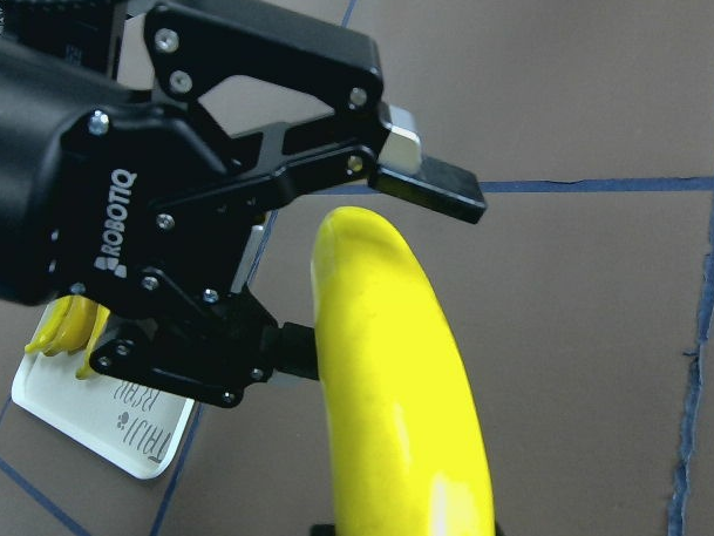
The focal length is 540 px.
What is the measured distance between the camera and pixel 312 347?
0.225 metres

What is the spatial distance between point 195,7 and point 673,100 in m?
0.359

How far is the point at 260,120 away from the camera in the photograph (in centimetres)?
67.2

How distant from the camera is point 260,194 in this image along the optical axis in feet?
0.534

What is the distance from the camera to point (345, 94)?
0.153m

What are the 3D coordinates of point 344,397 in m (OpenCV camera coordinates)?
(-0.003, 0.032, 0.134)

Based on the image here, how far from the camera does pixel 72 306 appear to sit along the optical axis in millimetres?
688

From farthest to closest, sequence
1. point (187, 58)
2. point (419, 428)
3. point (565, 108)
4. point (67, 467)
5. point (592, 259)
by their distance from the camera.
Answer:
point (67, 467), point (565, 108), point (592, 259), point (187, 58), point (419, 428)

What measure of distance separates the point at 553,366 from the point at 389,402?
0.262 meters

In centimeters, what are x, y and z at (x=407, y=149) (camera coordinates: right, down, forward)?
(1.5, -3.6, 16.3)

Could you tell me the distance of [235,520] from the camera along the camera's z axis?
0.454 metres

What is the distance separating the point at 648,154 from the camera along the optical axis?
374mm

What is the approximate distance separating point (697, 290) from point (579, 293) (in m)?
0.067

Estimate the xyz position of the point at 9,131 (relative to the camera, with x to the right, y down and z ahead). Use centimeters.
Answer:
(-9.4, -3.7, 14.5)

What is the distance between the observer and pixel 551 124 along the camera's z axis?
0.428 metres

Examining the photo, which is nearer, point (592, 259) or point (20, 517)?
point (592, 259)

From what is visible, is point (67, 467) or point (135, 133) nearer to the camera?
point (135, 133)

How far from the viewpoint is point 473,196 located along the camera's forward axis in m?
0.172

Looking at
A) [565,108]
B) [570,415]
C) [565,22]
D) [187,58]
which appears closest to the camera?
[187,58]

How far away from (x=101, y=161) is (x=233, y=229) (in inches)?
1.66

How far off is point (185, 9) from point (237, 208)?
55 mm

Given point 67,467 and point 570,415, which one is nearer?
point 570,415

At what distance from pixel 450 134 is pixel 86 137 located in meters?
0.379
